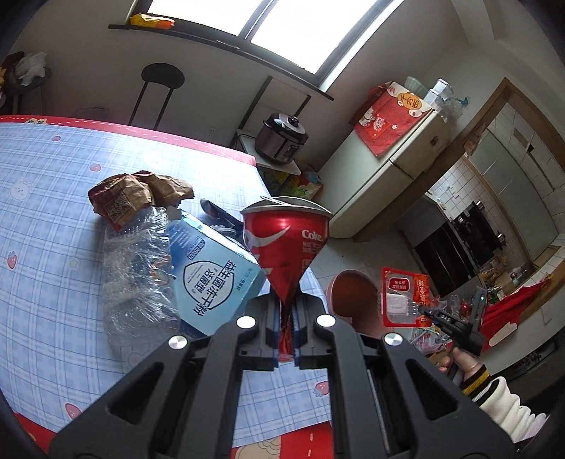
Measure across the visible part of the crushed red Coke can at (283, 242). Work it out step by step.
Physical size ≈ 4.0 cm
Edge pixels: (243, 218), (311, 260)
Size in the image = √((311 - 243)² + (260 - 218)²) = 80 px
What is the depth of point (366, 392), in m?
0.04
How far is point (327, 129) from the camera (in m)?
1.66
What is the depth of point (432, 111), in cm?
102.9
